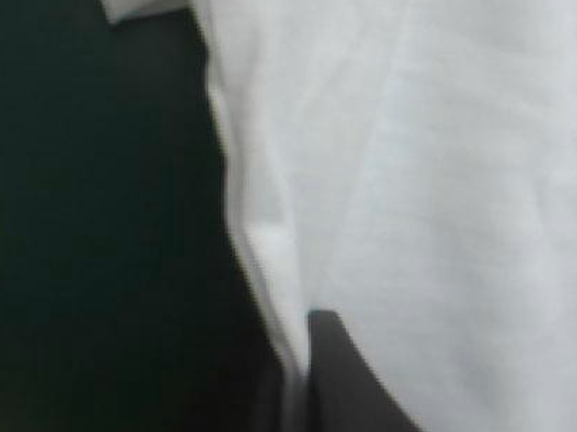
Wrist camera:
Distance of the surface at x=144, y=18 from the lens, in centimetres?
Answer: Around 11.5 cm.
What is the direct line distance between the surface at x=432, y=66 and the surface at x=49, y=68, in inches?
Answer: Around 2.7 in.
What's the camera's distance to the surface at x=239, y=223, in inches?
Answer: Around 4.8 in.
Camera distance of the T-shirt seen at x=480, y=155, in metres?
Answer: Around 0.130 m.
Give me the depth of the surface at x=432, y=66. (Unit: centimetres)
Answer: Around 12.8 cm.
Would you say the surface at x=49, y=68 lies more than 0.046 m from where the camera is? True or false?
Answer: True.
